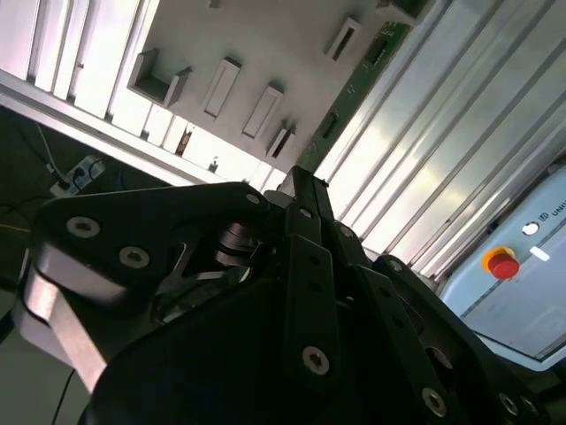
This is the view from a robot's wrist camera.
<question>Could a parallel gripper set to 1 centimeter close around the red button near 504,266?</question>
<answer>nope</answer>
